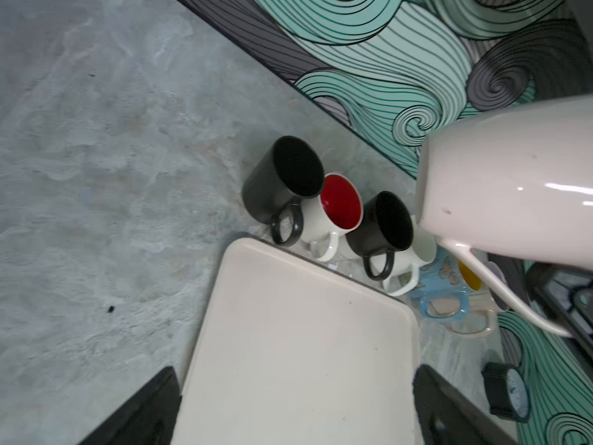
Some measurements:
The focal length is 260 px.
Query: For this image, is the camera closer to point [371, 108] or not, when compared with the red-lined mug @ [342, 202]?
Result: No.
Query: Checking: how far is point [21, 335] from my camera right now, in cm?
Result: 21.6 cm.
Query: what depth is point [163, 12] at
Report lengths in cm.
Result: 41.0 cm.
